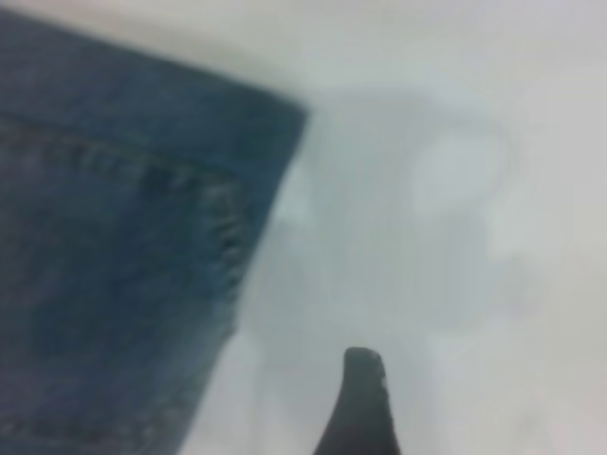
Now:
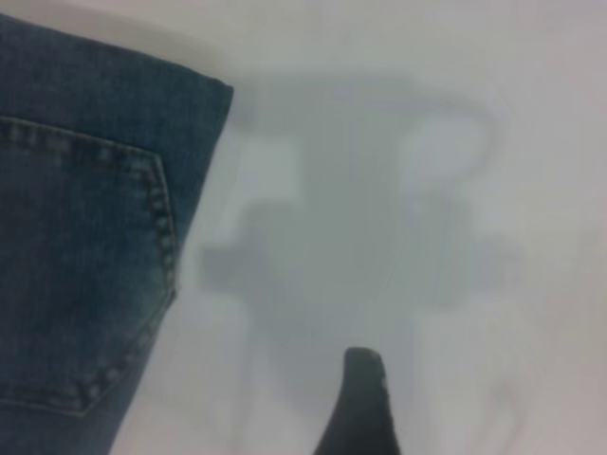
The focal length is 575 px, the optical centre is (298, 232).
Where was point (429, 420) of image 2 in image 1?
out of view
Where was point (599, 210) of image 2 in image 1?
out of view
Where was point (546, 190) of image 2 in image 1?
out of view
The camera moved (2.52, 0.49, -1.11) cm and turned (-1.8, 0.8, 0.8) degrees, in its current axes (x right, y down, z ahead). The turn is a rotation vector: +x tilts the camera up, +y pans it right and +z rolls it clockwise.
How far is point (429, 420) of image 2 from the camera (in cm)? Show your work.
Match in image 1: out of view, so can't triangulate
Estimated depth ≈ 30.7 cm
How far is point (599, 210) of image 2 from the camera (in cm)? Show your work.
Match in image 1: out of view, so can't triangulate
Estimated depth ≈ 30.0 cm
